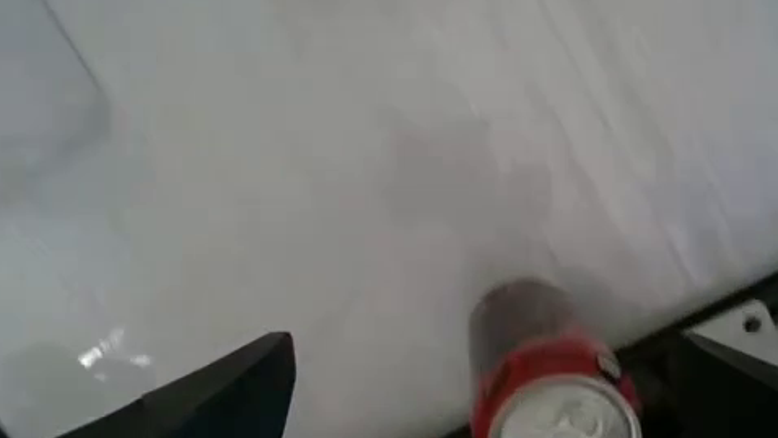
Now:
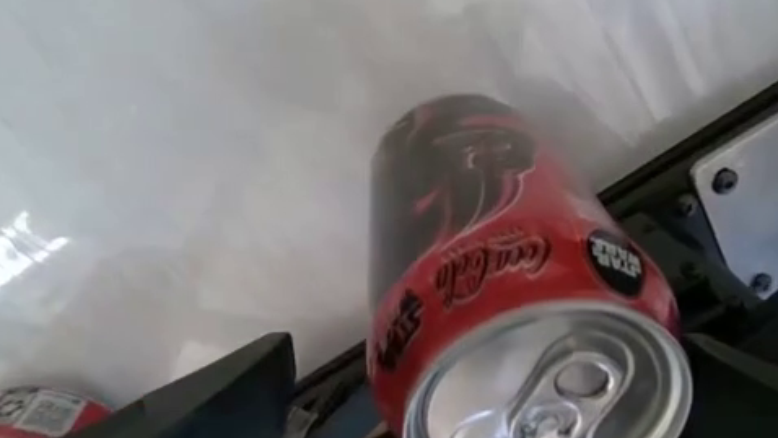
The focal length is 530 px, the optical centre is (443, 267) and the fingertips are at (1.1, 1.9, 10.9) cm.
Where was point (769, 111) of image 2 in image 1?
[729, 305]
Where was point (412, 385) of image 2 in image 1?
[495, 413]
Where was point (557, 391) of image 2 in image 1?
[571, 426]
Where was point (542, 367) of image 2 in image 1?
[563, 411]
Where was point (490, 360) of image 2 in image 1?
[537, 403]
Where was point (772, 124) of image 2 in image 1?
[729, 313]
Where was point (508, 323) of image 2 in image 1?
[547, 382]
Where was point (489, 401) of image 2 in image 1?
[535, 428]
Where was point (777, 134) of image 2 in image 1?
[734, 321]
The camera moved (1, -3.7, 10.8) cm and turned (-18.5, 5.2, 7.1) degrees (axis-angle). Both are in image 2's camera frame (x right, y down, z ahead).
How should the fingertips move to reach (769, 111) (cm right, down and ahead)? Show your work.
In image 1: (729, 305)
Lens distortion: small
With the camera's turn undone = (729, 305) rotated by (18.5, -5.2, -7.1) degrees = (671, 100)
Parallax in x = 671 - 769 = -98 px
Pixels from centre = 671 - 443 = 228 px
Depth = (focal length × move right - pixels from centre × move ahead) / parallax = (530 × 1 - 228 × 10.8) / (-98) = (530 - 2462.4) / (-98) = -1932.4 / (-98) = 19.7 cm
Right of the camera = (x - centre x) × depth / focal length = (769 - 443) × 19.7 / 530 = 12.1 cm
Down from the camera = (y - centre y) × depth / focal length = (111 - 267) × 19.7 / 530 = -5.8 cm
Offset = (right, down, depth) - fingertips = (12.1, -5.8, 19.7) - (1.1, 1.9, 10.9) = (11.0, -7.7, 8.8) cm
Is that point where the fingertips would close? no
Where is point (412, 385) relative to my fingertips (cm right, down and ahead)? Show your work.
In image 1: (495, 413)
Lens distortion: small
With the camera's turn undone = (495, 413) rotated by (18.5, -5.2, -7.1) degrees = (452, 234)
Parallax in y = 234 - 385 = -151 px
Pixels from centre = 234 - 267 = -33 px
Depth = (focal length × move down - pixels from centre × move ahead) / parallax = (530 × (-3.7) - (-33) × 10.8) / (-151) = (-1961 - (-356.4)) / (-151) = -1604.6 / (-151) = 10.6 cm
Right of the camera = (x - centre x) × depth / focal length = (412 - 443) × 10.6 / 530 = -0.6 cm
Down from the camera = (y - centre y) × depth / focal length = (385 - 267) × 10.6 / 530 = 2.4 cm
Offset = (right, down, depth) - fingertips = (-0.6, 2.4, 10.6) - (1.1, 1.9, 10.9) = (-1.7, 0.5, -0.3) cm
Is that point where the fingertips would close? yes
